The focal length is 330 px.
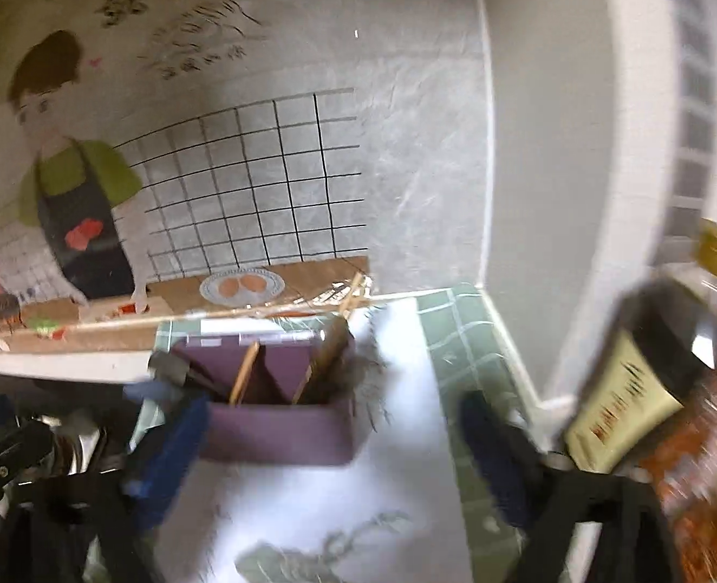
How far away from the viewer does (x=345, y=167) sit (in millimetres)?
336

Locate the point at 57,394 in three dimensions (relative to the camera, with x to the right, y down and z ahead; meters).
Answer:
(-0.499, 0.171, 0.365)

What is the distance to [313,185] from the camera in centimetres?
34.5

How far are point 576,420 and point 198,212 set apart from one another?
17.86 inches

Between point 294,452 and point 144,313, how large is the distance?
0.325m

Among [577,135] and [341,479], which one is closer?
[577,135]

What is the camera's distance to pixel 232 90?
10.87 inches

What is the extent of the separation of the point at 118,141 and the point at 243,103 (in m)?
0.163

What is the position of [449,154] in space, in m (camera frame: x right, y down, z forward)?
(0.100, -0.148, 0.331)

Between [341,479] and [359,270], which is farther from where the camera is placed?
[359,270]

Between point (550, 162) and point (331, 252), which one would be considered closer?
point (550, 162)

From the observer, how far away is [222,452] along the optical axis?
11.49 inches

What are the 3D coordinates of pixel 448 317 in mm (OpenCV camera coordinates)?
(111, 32, 398)

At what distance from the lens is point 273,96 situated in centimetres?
28.5

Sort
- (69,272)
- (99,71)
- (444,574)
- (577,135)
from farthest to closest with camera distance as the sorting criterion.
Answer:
1. (69,272)
2. (99,71)
3. (444,574)
4. (577,135)

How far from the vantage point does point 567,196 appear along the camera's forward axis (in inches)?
8.20

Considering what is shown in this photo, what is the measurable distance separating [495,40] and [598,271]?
24.2 centimetres

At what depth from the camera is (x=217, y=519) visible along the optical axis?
24.7cm

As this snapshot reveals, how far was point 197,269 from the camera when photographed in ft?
1.294

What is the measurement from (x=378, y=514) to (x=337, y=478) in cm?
5.6

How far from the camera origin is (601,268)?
185 millimetres

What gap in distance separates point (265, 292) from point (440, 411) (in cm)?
26.0

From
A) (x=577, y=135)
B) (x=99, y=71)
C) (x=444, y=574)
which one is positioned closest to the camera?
(x=577, y=135)
